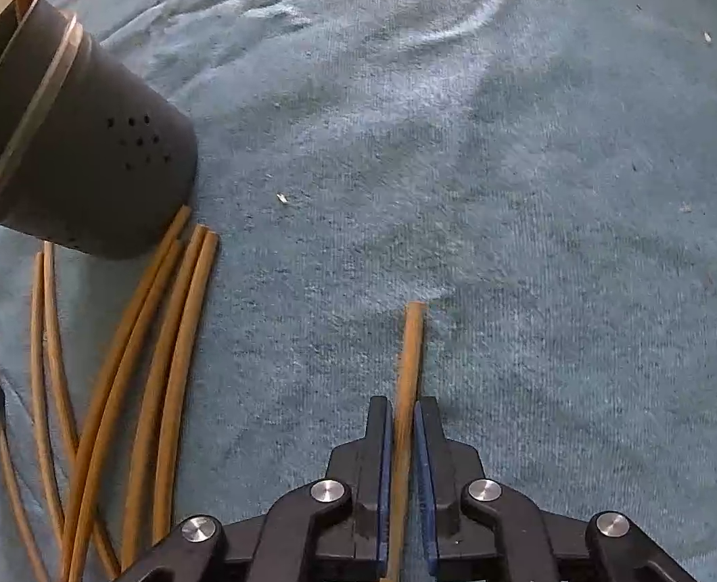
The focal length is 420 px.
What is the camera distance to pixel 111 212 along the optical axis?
0.132 metres

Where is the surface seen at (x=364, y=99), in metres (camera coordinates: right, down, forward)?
(0.001, -0.072, 0.146)

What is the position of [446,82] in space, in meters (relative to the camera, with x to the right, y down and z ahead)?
(0.031, -0.078, 0.138)

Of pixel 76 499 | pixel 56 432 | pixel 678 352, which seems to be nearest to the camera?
pixel 678 352

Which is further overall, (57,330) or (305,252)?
(57,330)

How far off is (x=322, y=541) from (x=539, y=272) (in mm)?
99

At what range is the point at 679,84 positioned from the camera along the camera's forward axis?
114mm

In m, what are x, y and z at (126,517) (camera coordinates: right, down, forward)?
(-0.103, 0.096, 0.140)

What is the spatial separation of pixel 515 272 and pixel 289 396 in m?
0.085

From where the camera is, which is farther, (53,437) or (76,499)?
(53,437)

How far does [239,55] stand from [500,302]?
0.522ft

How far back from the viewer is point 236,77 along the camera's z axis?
0.541 feet

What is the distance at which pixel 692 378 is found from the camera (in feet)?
0.334

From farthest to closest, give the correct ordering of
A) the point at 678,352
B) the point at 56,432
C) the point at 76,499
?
1. the point at 56,432
2. the point at 76,499
3. the point at 678,352

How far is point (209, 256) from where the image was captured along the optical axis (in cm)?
15.1

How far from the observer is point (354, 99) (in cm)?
14.7

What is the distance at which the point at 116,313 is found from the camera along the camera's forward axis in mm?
163

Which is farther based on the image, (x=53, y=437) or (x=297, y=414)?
(x=53, y=437)

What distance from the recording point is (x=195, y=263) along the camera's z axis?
0.152 metres

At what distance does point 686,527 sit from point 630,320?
0.081 m

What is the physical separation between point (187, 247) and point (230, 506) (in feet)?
0.336

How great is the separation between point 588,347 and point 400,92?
0.365 ft

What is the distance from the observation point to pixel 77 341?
0.169 metres
